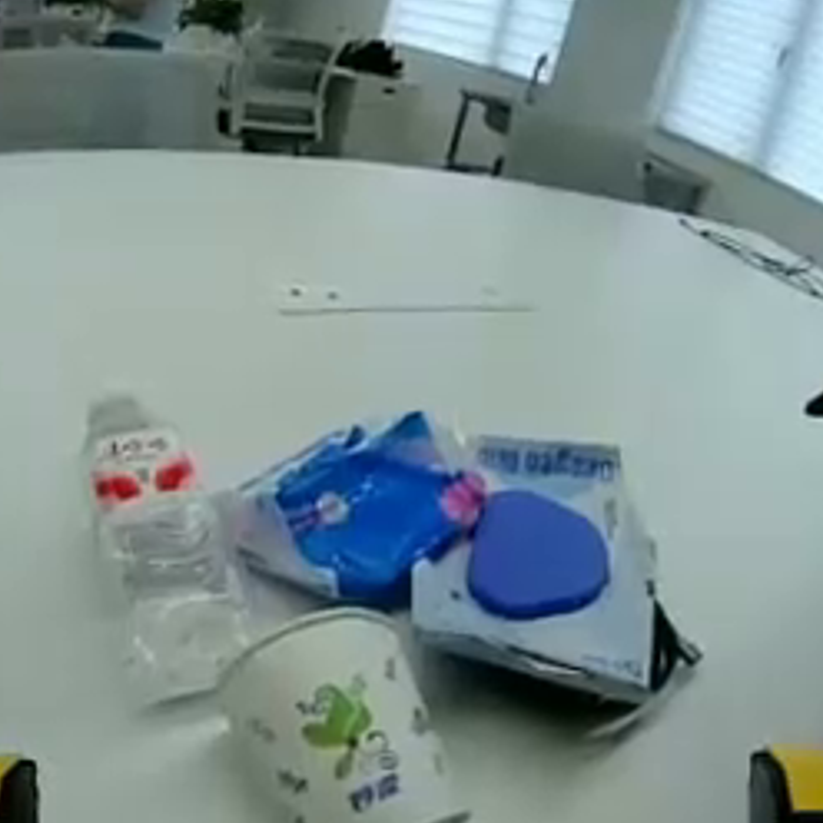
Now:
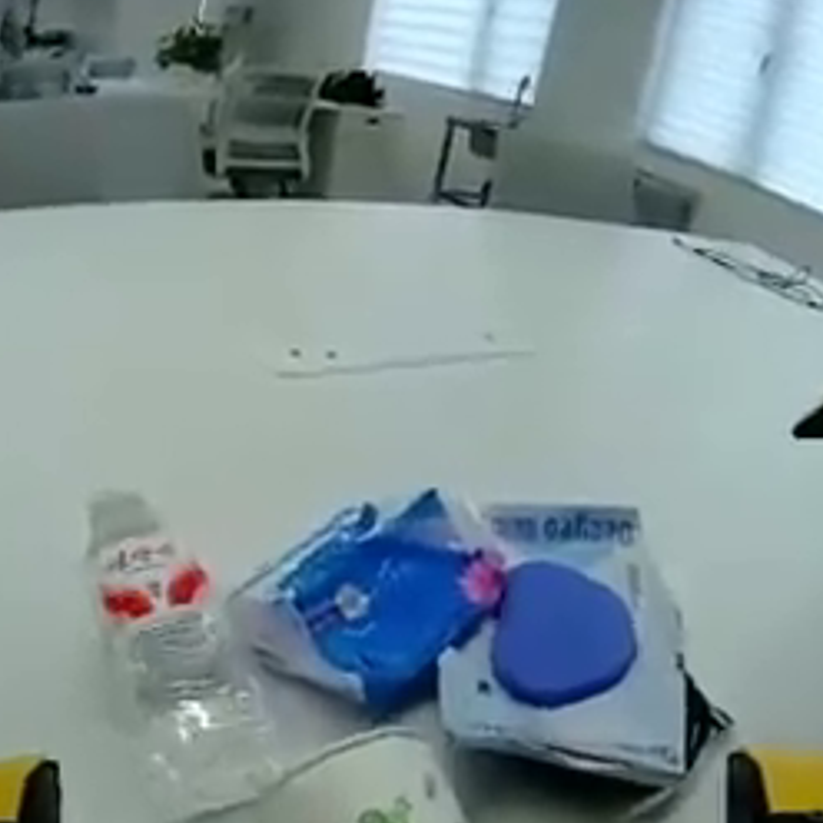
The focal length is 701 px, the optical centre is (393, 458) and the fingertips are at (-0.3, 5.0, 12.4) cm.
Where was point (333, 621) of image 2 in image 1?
[313, 523]
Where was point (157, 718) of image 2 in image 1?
[139, 602]
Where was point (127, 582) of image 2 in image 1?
[118, 469]
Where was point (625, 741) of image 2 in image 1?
[590, 654]
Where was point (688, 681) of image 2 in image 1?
[657, 609]
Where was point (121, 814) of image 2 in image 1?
[99, 701]
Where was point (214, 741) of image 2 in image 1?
[188, 619]
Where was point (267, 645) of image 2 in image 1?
[250, 545]
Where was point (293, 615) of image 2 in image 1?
[276, 514]
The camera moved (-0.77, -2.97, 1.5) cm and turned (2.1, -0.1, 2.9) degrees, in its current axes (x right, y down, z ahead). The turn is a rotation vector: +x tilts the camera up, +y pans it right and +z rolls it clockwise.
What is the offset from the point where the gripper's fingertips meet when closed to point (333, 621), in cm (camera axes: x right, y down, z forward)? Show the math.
Match in image 1: (313, 523)
Lens distortion: small
With the camera's turn undone = (313, 523) rotated by (-2.1, 0.1, -2.9) degrees = (318, 553)
Parallax in y = 553 - 621 = -68 px
Pixels from centre = 553 - 458 = 95 px
Depth = (focal length · move down - pixels from centre · move ahead) / parallax = (701 · (-2.97) - 95 · 1.5) / (-68) = (-2081.97 - 142.5) / (-68) = -2224.47 / (-68) = 32.7 cm
Right of the camera ≈ -2.9 cm
Down from the camera ≈ 7.8 cm
Offset = (right, down, depth) - fingertips = (-2.9, 7.8, 32.7) - (-0.3, 5.0, 12.4) = (-2.6, 2.8, 20.3) cm
Would closing now pinch that exact spot? no
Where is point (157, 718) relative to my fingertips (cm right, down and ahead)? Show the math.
Match in image 1: (139, 602)
Lens distortion: too large to triangulate
Estimated depth ≈ 24.7 cm
Right of the camera ≈ -9.2 cm
Down from the camera ≈ 10.1 cm
Offset = (right, down, depth) - fingertips = (-9.2, 10.1, 24.7) - (-0.3, 5.0, 12.4) = (-8.9, 5.1, 12.3) cm
Would closing now pinch that exact spot? no
